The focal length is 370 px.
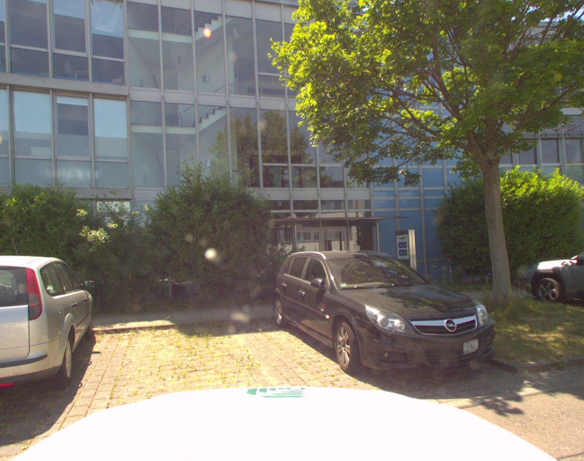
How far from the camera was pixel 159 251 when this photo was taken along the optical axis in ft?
30.0

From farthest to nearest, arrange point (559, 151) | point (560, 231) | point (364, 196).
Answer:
point (559, 151) → point (364, 196) → point (560, 231)

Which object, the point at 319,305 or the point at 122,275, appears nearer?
the point at 319,305

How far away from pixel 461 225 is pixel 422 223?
3.36m

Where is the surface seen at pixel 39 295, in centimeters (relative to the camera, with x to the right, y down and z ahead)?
(-253, 64, 352)

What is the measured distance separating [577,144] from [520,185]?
8604mm

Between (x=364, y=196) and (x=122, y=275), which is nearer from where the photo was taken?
(x=122, y=275)

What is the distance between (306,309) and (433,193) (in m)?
12.9

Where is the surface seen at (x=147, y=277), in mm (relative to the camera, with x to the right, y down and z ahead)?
(-3572, 1136, 8823)

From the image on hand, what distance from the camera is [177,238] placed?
917cm

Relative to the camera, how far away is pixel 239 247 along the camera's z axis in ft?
32.4

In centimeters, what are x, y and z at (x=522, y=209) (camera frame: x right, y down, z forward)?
(744, -66, 1252)

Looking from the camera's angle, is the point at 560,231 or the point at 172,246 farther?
the point at 560,231

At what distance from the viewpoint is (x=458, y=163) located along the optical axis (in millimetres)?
8685

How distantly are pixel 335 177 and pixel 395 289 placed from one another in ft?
49.6

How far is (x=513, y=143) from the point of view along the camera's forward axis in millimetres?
8112

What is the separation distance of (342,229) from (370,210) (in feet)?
5.17

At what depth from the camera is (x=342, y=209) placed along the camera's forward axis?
17.8 meters

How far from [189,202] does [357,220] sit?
944 cm

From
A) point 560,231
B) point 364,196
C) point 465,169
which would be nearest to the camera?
point 465,169

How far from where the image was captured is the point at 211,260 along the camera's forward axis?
10373 millimetres

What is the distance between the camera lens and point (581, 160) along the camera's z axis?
18725mm

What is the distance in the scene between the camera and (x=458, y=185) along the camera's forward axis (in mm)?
17152
